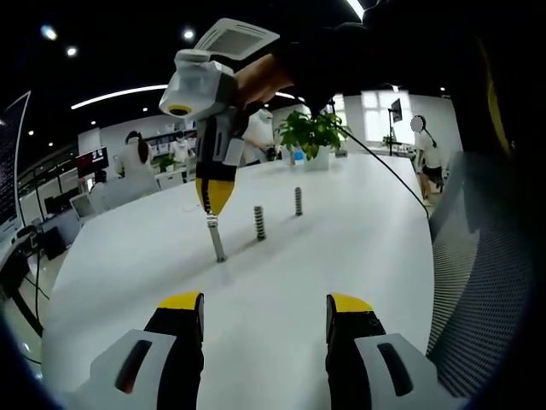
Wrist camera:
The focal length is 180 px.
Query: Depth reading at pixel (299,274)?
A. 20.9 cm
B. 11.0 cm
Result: A. 20.9 cm
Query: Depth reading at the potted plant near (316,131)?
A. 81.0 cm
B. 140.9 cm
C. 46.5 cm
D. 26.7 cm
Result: A. 81.0 cm
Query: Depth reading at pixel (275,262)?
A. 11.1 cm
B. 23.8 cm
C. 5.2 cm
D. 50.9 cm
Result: B. 23.8 cm
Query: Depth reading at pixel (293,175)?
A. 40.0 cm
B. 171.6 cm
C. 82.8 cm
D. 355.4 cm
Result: C. 82.8 cm
